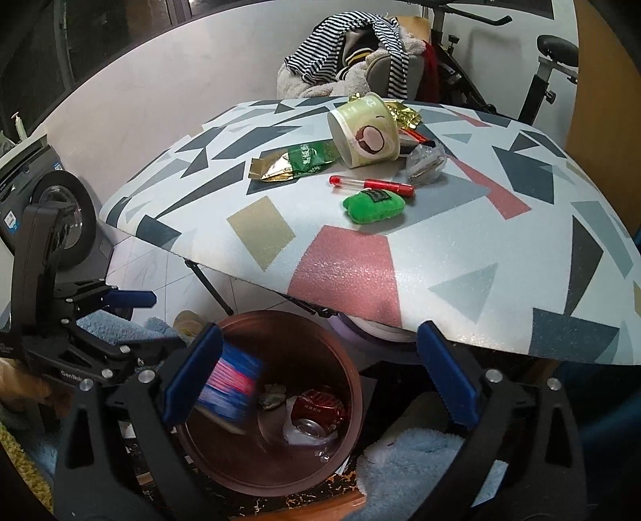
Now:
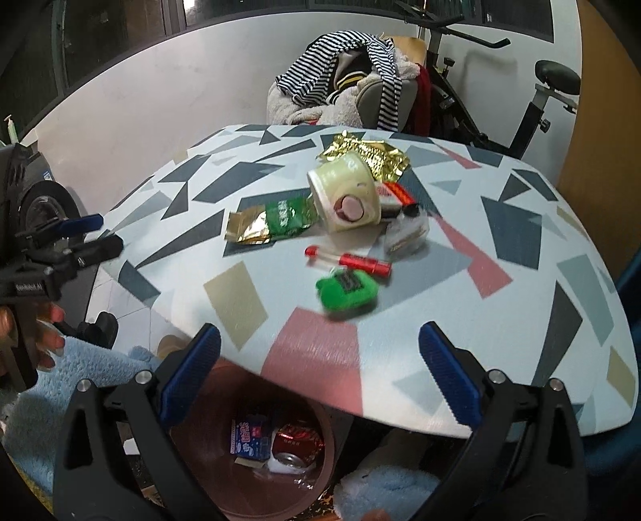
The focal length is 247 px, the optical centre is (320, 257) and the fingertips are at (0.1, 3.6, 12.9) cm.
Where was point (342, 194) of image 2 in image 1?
[363, 125]
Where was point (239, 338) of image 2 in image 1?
[265, 259]
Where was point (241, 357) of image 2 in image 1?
[266, 277]
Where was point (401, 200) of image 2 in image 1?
[418, 139]
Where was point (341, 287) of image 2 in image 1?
[369, 197]
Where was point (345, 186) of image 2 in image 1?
[365, 118]
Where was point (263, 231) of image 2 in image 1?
[286, 169]
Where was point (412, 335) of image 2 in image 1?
[442, 246]
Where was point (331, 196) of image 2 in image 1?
[352, 127]
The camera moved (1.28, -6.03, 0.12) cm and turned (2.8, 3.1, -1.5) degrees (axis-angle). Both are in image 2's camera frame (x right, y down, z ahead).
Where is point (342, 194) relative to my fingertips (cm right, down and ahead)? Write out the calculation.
In image 1: (363, 125)
Lens distortion: too large to triangulate
Estimated depth ≈ 22.5 cm
Right of the camera = (x - centre x) * depth / focal length = (342 - 320) * 22.5 / 247 = 2.0 cm
Down from the camera = (y - centre y) * depth / focal length = (194 - 257) * 22.5 / 247 = -5.7 cm
From the fingertips = (right, down, depth) - fingertips = (2.0, -5.7, 22.5) - (0.1, 3.6, 12.9) = (1.9, -9.3, 9.6) cm
If I closed now, would that point be between the fingertips? no
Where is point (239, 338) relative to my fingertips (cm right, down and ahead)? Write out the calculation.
In image 1: (265, 259)
Lens distortion: too large to triangulate
Estimated depth ≈ 19.6 cm
Right of the camera ≈ -6.9 cm
Down from the camera ≈ 7.0 cm
From the fingertips = (right, down, depth) - fingertips = (-6.9, 7.0, 19.6) - (0.1, 3.6, 12.9) = (-7.0, 3.4, 6.7) cm
If I closed now, would that point be between the fingertips? no
